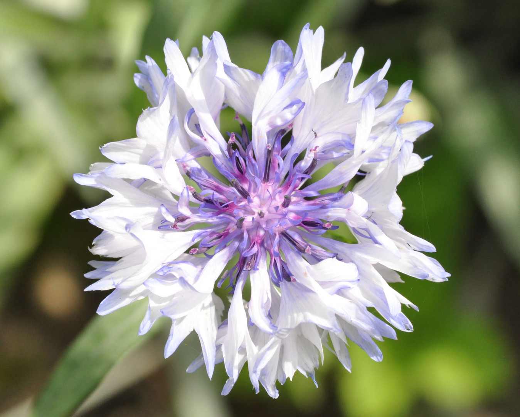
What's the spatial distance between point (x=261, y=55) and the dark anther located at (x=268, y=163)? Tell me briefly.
40 mm

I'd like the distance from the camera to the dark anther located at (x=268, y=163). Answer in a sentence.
It's about 79 mm away.

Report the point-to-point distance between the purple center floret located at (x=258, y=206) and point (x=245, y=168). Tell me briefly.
Approximately 5 mm.

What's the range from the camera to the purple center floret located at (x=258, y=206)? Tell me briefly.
Maybe 80 mm.

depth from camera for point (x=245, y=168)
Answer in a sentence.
That's 79 mm.

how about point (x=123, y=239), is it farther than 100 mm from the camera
Nope.

